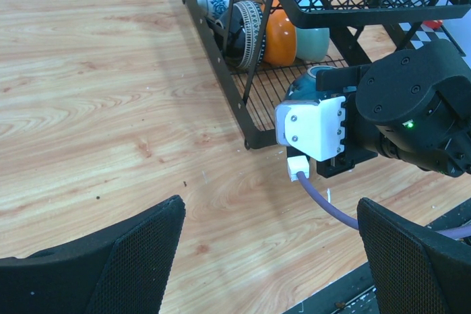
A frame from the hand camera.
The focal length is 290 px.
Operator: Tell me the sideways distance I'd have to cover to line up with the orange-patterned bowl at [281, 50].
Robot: 0.4 inches to the right
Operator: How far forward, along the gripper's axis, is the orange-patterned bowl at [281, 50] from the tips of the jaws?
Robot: 15.2 inches
